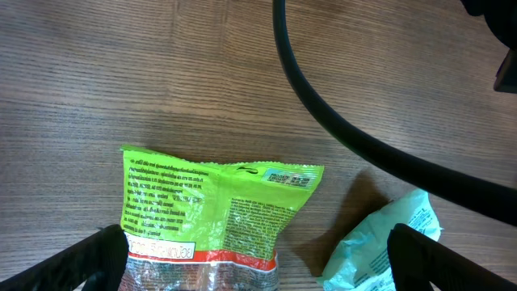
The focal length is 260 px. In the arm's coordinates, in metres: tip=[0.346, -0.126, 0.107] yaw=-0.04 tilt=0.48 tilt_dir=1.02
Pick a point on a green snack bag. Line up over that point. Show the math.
Green snack bag: at (208, 211)
Spot straight below the gripper: (225, 189)
Gap right in the picture: about -0.012 m
Gap up in the picture: about -0.015 m
Picture right, in the arm's axes = (cos(yaw), sin(yaw)) = (cos(-0.04), sin(-0.04)) = (0.999, -0.040)
Picture up, in the arm's axes = (-sin(yaw), cos(yaw)) = (0.040, 0.999)
Move = gap right * picture right + gap up * picture up = -0.012 * (0.999, -0.040) + (-0.015) * (0.040, 0.999) = (-0.013, -0.015) m
New position = tip + move = (0.346, -0.126) + (-0.013, -0.015) = (0.333, -0.141) m
Length of the move = sqrt((-0.013)^2 + (-0.015)^2) = 0.01985 m
Lined up to begin with (within 0.02 m)? 0.01985 < 0.02, so yes
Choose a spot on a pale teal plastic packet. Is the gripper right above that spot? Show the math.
Pale teal plastic packet: at (358, 270)
Spot straight below the gripper: (225, 189)
Gap right in the picture: about 0.108 m
Gap up in the picture: about -0.072 m
Picture right, in the arm's axes = (cos(yaw), sin(yaw)) = (cos(-0.04), sin(-0.04)) = (0.999, -0.040)
Picture up, in the arm's axes = (-sin(yaw), cos(yaw)) = (0.040, 0.999)
Move = gap right * picture right + gap up * picture up = 0.108 * (0.999, -0.040) + (-0.072) * (0.040, 0.999) = (0.105, -0.076) m
New position = tip + move = (0.346, -0.126) + (0.105, -0.076) = (0.451, -0.202) m
Length of the move = sqrt(0.105^2 + (-0.076)^2) = 0.130 m
Lined up (within 0.02 m)? 0.130 >= 0.02, so no
